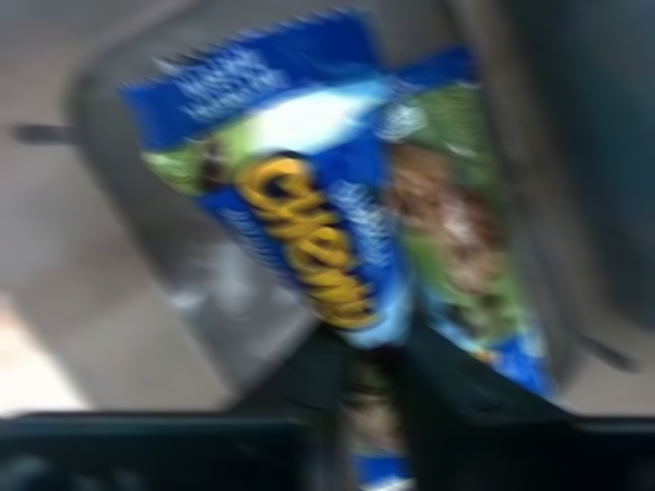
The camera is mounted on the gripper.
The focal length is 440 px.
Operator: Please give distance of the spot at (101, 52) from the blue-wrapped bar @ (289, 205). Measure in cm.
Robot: 10.0 centimetres.
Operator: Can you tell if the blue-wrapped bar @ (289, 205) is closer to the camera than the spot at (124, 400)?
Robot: Yes.
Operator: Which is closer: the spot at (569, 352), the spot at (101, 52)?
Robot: The spot at (101, 52).
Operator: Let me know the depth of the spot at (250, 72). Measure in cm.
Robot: 6.2 centimetres.
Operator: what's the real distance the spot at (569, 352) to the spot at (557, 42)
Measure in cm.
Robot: 11.0 centimetres.
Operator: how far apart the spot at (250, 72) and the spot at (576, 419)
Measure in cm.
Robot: 5.7 centimetres.
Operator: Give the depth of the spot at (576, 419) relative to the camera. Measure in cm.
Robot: 4.0 centimetres.
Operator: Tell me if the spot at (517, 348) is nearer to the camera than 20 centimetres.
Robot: Yes.
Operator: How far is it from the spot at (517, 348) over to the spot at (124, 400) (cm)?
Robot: 13.1 centimetres.
